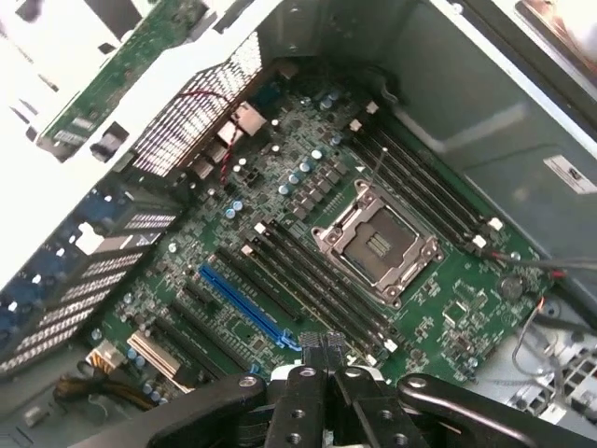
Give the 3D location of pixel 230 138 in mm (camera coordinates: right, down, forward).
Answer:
(-52, -70, 286)

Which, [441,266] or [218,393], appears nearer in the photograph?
[218,393]

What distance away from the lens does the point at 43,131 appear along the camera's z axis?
0.831 ft

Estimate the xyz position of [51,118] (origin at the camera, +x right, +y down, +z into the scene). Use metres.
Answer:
(-0.170, -0.077, 0.252)

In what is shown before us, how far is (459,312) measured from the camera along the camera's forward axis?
324mm

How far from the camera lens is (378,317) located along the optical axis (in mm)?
319

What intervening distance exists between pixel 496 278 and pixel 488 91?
181 mm

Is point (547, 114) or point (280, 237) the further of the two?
point (280, 237)

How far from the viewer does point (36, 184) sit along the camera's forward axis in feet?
1.070

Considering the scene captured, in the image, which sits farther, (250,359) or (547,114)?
(250,359)

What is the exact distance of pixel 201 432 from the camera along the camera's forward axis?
84 mm

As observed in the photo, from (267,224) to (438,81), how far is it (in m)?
0.168

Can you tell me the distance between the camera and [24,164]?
12.84 inches

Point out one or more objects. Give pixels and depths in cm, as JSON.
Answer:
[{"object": "motherboard", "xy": [373, 309], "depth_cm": 31.8}, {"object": "empty CPU socket", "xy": [377, 245], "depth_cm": 32.0}]

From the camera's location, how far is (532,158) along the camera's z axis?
0.755 ft

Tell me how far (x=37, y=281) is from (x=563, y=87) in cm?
29.0

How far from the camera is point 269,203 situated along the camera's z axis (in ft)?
1.043

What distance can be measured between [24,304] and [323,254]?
210mm
